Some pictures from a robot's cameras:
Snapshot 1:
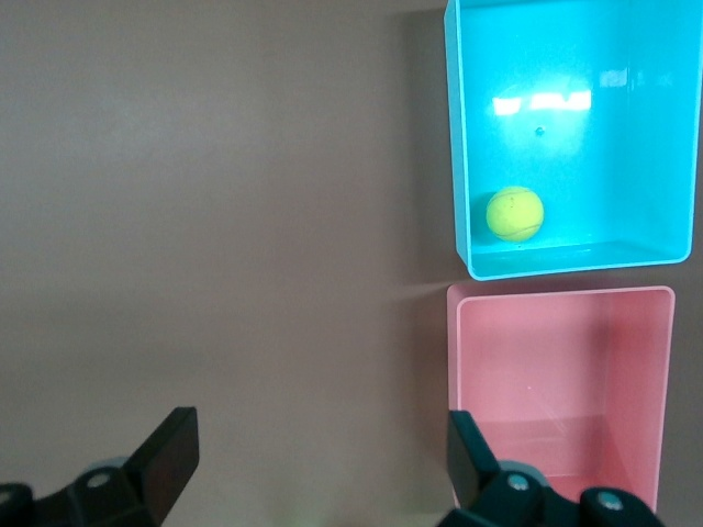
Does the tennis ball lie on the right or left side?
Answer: right
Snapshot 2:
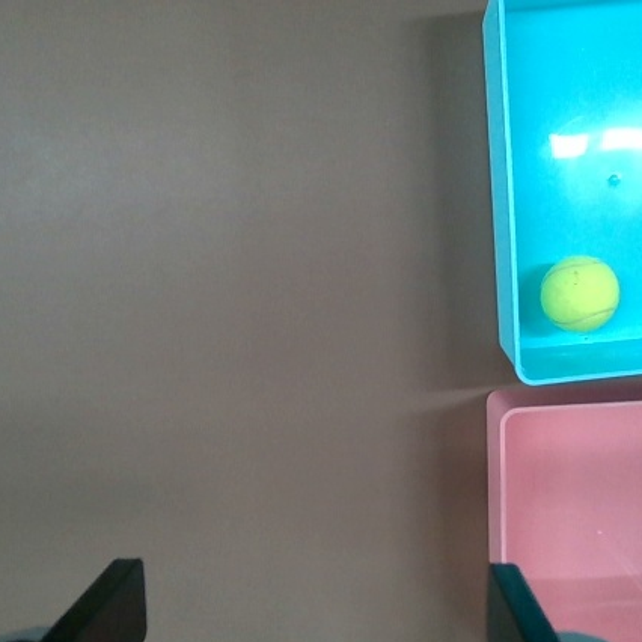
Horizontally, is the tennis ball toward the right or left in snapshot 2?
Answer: right
